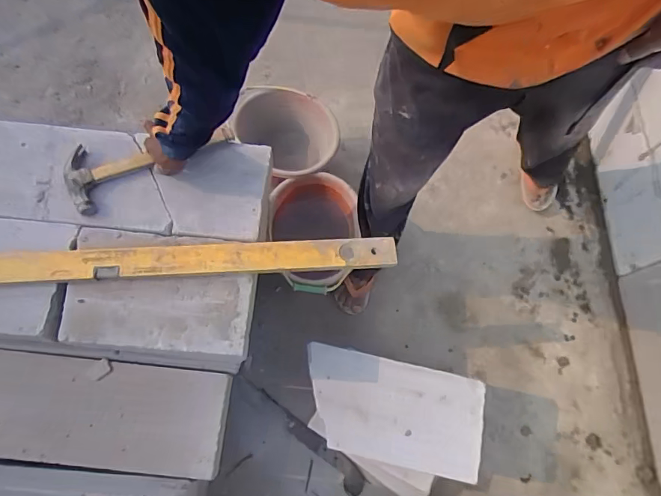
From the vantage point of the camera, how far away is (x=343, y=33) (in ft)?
4.959

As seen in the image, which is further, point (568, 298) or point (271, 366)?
point (568, 298)

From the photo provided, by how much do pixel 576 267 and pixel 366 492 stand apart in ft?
2.880

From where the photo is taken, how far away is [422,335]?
1227mm

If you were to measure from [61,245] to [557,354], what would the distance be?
1250 millimetres

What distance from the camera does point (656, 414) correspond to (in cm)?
114.5

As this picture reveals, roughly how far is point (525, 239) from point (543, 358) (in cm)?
35.7

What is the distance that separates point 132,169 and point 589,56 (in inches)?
29.14

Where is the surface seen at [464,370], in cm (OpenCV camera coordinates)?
(35.9, 33.0, 119.3)

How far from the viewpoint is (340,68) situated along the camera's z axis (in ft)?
4.966

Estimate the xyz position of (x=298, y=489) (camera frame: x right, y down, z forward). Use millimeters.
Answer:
(-80, 595, 1072)

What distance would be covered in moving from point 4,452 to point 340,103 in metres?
1.306

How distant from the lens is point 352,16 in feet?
5.007

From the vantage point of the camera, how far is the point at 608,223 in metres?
1.360

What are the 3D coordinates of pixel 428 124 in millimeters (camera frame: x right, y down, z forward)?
(147, -186, 666)

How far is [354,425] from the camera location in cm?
89.6

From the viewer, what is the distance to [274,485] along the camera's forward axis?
1.076m

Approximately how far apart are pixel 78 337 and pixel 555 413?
116.2 centimetres

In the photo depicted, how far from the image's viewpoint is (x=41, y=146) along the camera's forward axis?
2.653 feet

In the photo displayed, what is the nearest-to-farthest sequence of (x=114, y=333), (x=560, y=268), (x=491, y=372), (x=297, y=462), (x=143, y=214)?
1. (x=114, y=333)
2. (x=143, y=214)
3. (x=297, y=462)
4. (x=491, y=372)
5. (x=560, y=268)

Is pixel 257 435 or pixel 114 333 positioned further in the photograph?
pixel 257 435

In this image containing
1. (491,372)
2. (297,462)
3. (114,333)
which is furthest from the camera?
(491,372)

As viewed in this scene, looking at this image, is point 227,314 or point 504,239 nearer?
point 227,314
